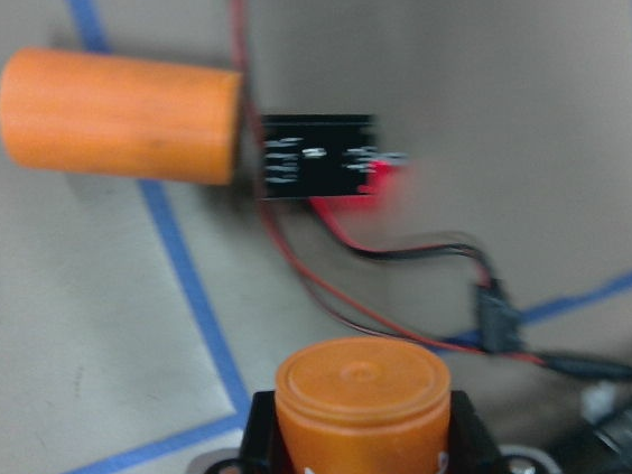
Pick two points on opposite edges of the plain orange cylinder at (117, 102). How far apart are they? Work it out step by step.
Actual span ≈ 4.3 cm
Edges: (111, 174), (122, 57)
Span in pixels = √((122 − 111)² + (174 − 57)²) = 118 px
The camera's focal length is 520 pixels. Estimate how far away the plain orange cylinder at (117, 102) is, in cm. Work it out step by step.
Distance = focal length × actual span / span in pixels = 520 × 4.3 / 118 = 18.9 cm
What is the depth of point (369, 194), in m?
0.247
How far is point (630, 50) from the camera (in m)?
0.243
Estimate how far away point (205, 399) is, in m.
0.264
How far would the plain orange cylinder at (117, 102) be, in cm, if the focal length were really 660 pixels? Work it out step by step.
Distance = focal length × actual span / span in pixels = 660 × 4.3 / 118 = 24.1 cm
